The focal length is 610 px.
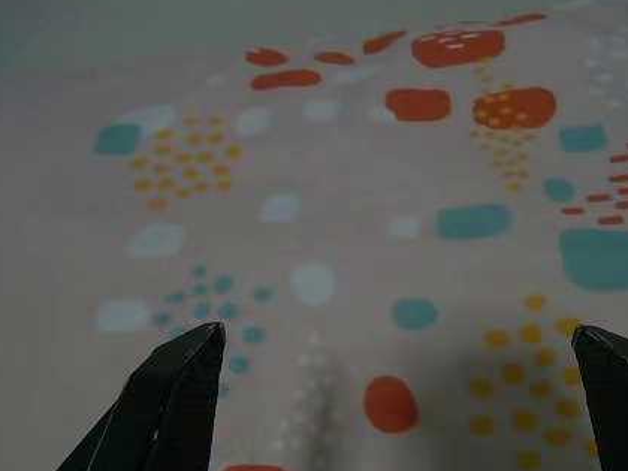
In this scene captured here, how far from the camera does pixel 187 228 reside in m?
0.275

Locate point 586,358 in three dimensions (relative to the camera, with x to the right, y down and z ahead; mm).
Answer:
(49, 22, 106)

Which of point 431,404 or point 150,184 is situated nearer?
point 431,404

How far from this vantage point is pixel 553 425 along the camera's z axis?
19.9 centimetres

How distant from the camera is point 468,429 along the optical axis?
204 mm

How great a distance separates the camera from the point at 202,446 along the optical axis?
9.6 centimetres

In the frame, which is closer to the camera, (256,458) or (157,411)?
(157,411)

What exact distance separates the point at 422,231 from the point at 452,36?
0.453 feet

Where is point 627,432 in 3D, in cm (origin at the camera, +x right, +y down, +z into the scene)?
(4.7, 3.0, 8.9)

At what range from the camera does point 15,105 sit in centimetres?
37.0

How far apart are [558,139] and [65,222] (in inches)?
9.02

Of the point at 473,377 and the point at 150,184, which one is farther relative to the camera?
the point at 150,184

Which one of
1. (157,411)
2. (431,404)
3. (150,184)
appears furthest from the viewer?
(150,184)

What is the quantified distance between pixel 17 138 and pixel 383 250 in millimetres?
226

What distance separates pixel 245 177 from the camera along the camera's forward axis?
0.285 meters

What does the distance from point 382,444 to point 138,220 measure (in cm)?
15.1

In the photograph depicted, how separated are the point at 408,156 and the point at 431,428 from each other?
11.9 centimetres

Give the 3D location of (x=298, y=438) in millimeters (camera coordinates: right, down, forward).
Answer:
(-6, 73, 217)

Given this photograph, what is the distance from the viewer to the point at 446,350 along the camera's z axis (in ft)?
0.709

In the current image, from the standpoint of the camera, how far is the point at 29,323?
278 millimetres

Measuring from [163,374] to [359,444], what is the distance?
139 millimetres

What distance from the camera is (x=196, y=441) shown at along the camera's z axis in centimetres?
9.2

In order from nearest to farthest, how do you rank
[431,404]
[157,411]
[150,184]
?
[157,411] < [431,404] < [150,184]
